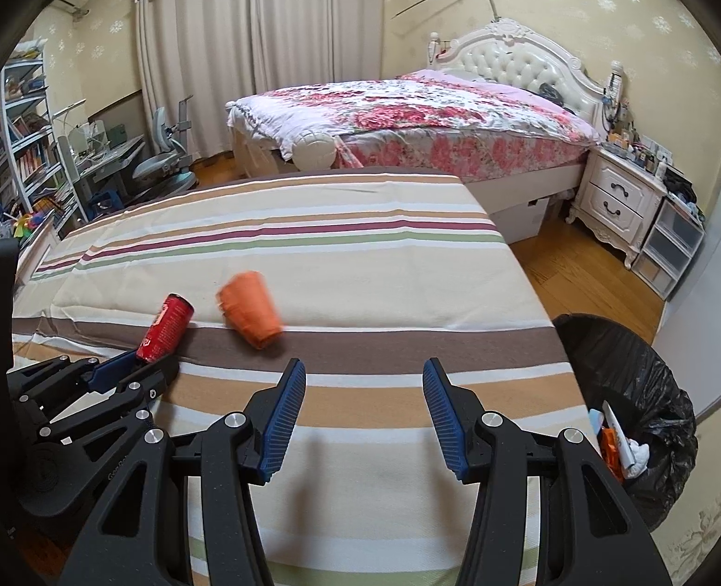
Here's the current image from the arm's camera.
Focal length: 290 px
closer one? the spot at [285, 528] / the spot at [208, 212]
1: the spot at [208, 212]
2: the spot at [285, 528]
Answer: 2
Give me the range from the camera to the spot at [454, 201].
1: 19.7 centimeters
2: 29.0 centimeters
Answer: 2
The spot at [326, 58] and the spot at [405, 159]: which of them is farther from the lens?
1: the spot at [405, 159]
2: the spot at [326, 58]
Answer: 2
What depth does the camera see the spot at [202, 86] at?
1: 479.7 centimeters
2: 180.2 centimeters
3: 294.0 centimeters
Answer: 2
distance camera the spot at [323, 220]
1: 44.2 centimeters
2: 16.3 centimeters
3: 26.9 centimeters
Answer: 3
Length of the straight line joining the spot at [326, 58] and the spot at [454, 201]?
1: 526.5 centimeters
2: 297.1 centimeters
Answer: 2
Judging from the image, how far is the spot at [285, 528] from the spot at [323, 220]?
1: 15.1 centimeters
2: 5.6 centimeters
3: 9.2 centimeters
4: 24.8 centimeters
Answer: 4
